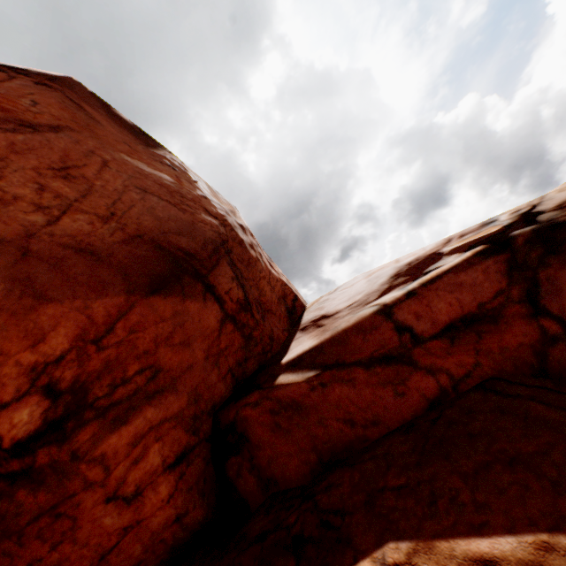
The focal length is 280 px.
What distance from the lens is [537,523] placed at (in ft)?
9.48

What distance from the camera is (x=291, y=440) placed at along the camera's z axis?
16.3 feet

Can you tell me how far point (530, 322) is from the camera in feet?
17.0

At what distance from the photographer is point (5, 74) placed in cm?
680

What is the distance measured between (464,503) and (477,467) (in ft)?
1.70

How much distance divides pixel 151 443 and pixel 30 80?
358 inches

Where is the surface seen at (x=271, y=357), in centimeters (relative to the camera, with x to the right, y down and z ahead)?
(-28, 189, 714)

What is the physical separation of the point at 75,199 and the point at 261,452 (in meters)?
5.79

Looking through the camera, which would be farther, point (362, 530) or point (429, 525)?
point (362, 530)

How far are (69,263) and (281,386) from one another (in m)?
4.32

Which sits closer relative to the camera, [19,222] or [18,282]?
[18,282]

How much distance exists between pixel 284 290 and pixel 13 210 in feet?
21.7

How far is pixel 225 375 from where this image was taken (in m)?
6.25

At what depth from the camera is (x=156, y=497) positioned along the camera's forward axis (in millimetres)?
4457

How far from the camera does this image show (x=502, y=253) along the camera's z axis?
607cm

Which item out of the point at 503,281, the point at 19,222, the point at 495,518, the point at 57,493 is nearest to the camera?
the point at 495,518

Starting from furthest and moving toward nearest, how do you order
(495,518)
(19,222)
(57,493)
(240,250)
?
(240,250), (19,222), (57,493), (495,518)

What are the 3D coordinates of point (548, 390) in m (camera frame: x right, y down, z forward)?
(4.09, 1.65, 4.35)

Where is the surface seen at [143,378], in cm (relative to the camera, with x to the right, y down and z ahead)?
(-226, 155, 458)

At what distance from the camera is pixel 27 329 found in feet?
12.8

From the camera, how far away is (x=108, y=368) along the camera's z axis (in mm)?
4289

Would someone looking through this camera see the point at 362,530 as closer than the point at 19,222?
Yes

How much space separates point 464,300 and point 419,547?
14.2 ft
